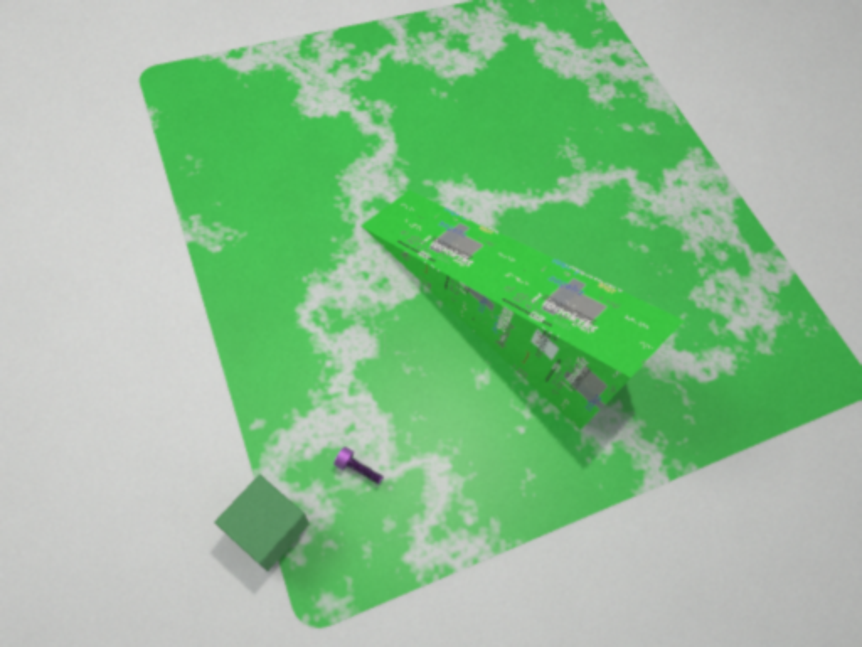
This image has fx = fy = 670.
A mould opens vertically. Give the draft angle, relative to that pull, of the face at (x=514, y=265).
66 degrees

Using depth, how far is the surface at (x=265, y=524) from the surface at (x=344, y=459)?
52 millimeters

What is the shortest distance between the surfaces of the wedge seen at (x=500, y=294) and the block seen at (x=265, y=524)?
138 millimeters

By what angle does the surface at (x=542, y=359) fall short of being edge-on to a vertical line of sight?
0 degrees

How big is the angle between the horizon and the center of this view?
63 degrees

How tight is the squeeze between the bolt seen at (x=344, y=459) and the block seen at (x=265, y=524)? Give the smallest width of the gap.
29 millimeters

